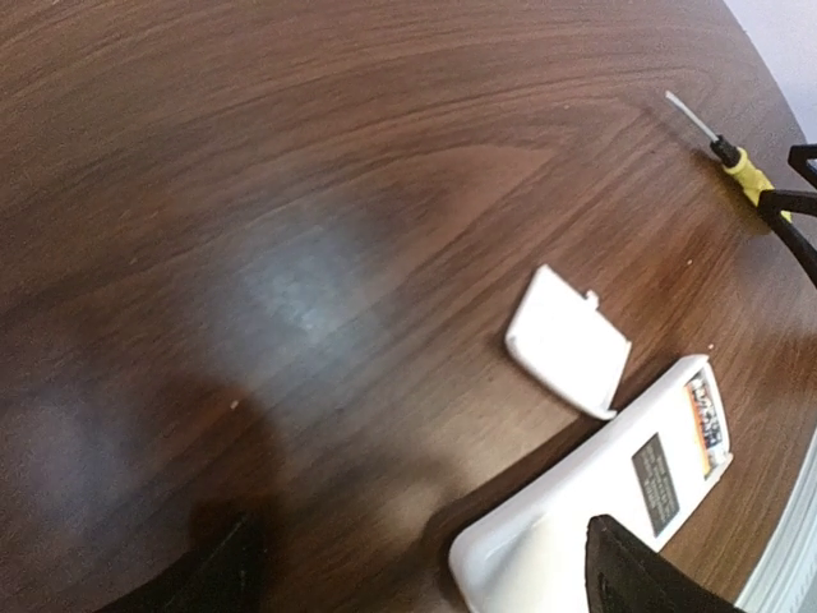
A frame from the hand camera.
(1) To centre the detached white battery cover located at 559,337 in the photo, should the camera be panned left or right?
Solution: Right
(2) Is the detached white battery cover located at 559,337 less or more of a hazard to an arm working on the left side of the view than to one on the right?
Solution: Less
